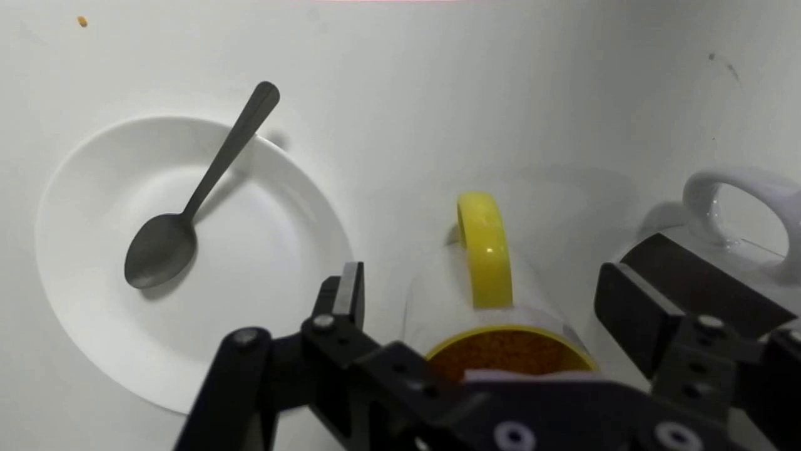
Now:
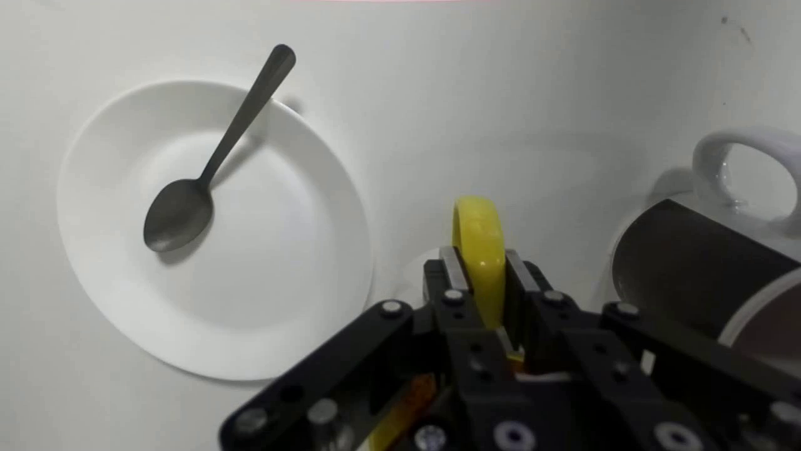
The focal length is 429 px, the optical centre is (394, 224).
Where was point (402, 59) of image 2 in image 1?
[388, 94]
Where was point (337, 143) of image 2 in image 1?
[323, 177]
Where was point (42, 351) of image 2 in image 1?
[20, 388]
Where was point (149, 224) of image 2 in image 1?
[130, 260]
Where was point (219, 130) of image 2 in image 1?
[202, 165]
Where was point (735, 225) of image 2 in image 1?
[727, 267]
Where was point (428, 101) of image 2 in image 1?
[415, 135]
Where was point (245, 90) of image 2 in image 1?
[229, 126]
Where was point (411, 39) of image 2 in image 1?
[397, 74]
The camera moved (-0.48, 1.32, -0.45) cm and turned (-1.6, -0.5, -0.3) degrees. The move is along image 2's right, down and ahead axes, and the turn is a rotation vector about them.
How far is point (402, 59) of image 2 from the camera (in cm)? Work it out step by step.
In image 1: (388, 94)
Lens distortion: small
With the camera's turn undone = (388, 94) rotated by (1.6, 0.5, 0.3) degrees = (392, 81)
Parallax in y = 81 - 59 = 22 px
Pixels from centre = 81 - 224 = -143 px
Depth = (focal length * move down - pixels from centre * move ahead) / parallax = (429 * 1.32 - (-143) * (-0.45)) / 22 = (566.28 - 64.35) / 22 = 501.93 / 22 = 22.8 cm
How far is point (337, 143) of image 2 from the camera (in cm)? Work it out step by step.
In image 1: (323, 177)
Lens distortion: small
With the camera's turn undone = (323, 177) rotated by (1.6, 0.5, 0.3) degrees = (327, 165)
Parallax in y = 165 - 143 = 22 px
Pixels from centre = 165 - 224 = -59 px
Depth = (focal length * move down - pixels from centre * move ahead) / parallax = (429 * 1.32 - (-59) * (-0.45)) / 22 = (566.28 - 26.55) / 22 = 539.73 / 22 = 24.5 cm
